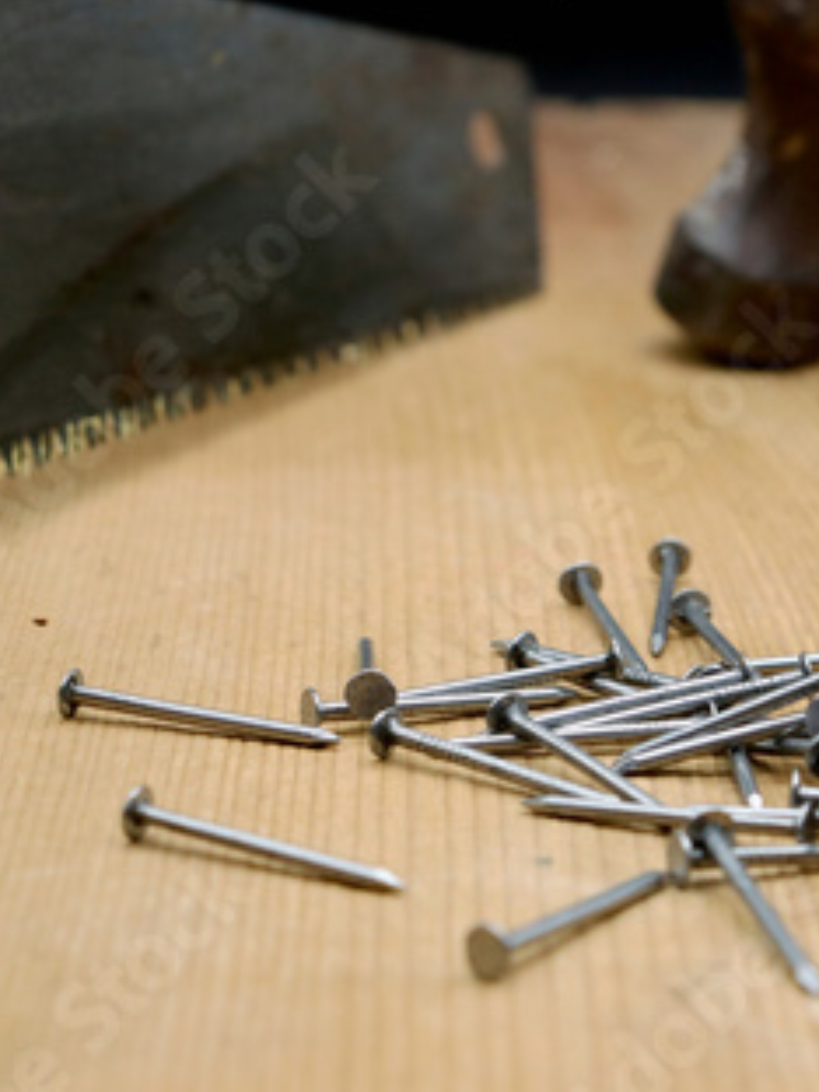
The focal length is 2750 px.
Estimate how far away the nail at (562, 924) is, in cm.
38.4
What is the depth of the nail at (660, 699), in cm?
43.8
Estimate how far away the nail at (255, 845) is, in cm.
39.8
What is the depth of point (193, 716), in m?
0.43
